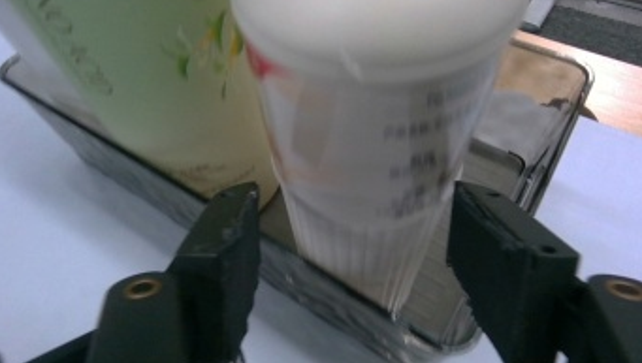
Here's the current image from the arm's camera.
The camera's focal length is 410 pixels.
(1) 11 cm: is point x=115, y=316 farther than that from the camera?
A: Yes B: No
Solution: B
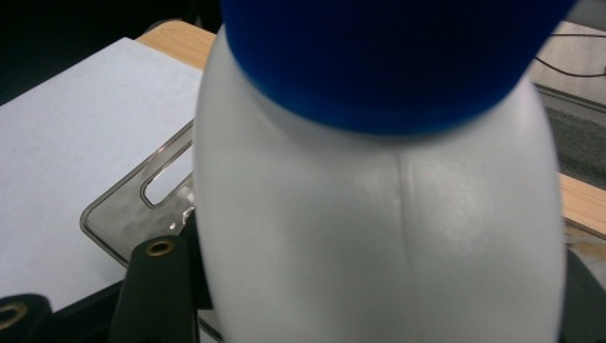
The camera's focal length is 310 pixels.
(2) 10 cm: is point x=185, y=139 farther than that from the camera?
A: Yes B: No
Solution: A
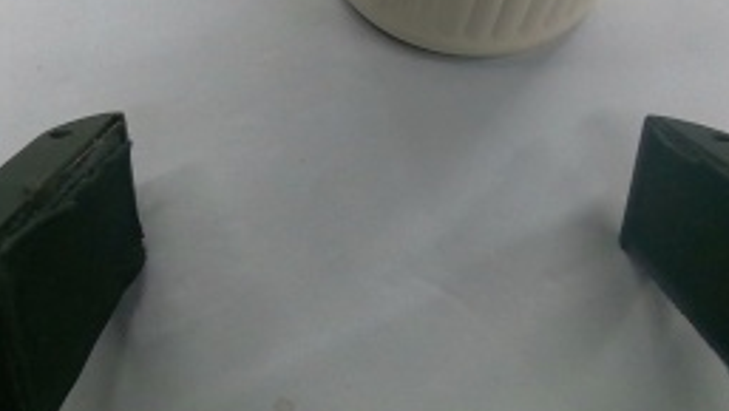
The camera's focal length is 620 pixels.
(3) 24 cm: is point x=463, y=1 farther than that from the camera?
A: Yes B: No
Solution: B
